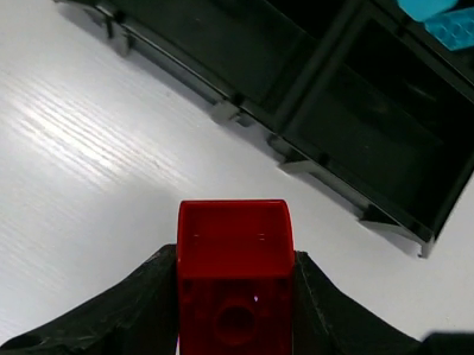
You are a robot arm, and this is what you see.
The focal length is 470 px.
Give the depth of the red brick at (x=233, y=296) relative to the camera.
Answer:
5.2 inches.
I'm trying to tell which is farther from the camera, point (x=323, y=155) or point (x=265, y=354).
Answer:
Point (x=323, y=155).
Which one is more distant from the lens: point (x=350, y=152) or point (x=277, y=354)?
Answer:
Point (x=350, y=152).
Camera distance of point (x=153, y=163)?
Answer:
14.8 inches.
